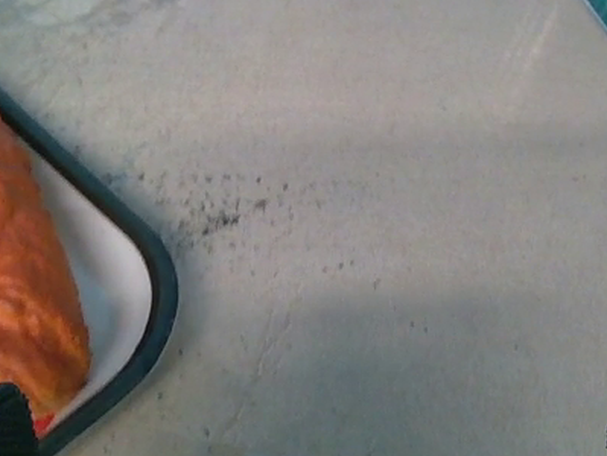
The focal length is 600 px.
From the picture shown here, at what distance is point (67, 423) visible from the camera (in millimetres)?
165

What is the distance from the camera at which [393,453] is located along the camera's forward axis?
0.189 m

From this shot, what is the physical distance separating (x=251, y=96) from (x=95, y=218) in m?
0.104

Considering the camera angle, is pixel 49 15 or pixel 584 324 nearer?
pixel 584 324

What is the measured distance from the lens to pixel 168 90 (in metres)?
0.279

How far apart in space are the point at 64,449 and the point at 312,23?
0.796 ft

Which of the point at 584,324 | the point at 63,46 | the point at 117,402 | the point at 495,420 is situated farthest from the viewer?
the point at 63,46

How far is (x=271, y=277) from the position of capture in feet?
0.734

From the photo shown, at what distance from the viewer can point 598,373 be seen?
8.43 inches

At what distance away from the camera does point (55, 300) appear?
17.2 centimetres

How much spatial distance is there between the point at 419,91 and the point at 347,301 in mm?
131

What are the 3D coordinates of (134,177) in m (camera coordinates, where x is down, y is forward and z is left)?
(-0.021, 0.245, 0.069)

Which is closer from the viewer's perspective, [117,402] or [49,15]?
[117,402]

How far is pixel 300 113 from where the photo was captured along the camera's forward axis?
0.280 metres

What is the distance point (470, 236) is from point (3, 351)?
0.175 metres

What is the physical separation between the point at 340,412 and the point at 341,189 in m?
0.097

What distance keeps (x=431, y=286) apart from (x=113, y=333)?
11.6 cm

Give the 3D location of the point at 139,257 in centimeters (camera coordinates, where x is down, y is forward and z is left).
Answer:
(1.0, 20.5, 5.6)

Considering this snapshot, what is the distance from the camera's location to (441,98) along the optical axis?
29.9cm

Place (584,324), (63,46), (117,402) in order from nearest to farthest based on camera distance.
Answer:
(117,402) < (584,324) < (63,46)

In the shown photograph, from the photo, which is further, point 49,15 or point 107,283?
point 49,15

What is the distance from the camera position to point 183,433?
0.185m

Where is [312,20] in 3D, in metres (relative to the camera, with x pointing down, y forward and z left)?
(-0.115, 0.327, -0.005)
